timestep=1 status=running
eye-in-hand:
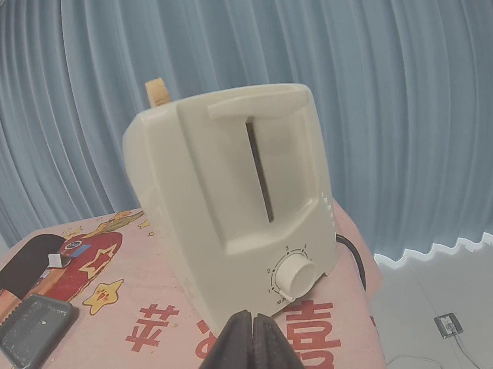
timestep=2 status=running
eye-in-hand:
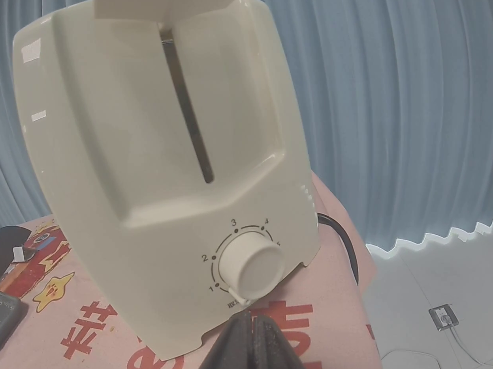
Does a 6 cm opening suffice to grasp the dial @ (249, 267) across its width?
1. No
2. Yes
2
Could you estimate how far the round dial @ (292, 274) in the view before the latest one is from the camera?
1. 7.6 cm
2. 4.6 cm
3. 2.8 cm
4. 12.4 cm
4
